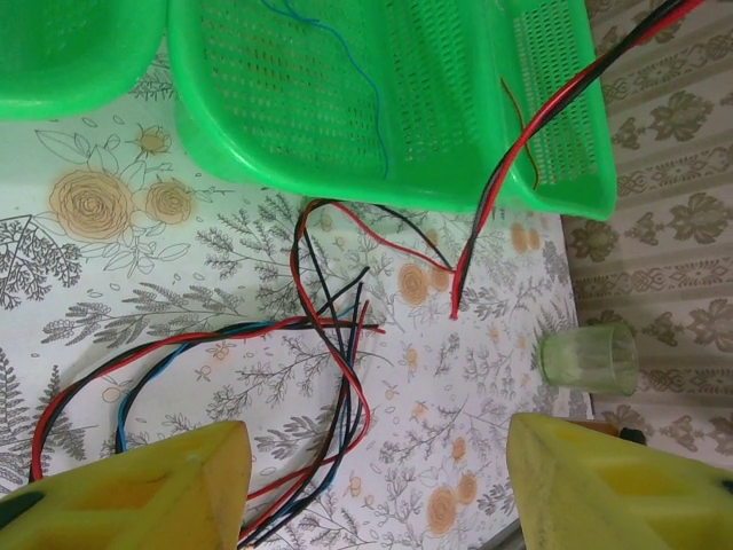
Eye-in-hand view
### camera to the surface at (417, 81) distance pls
About 15.8 in

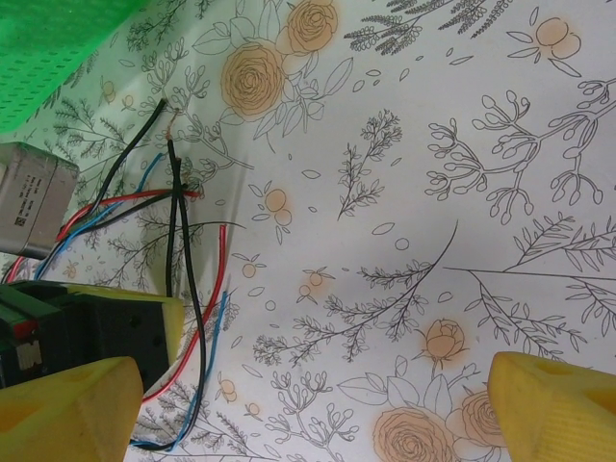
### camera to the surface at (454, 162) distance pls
About 6.4 in

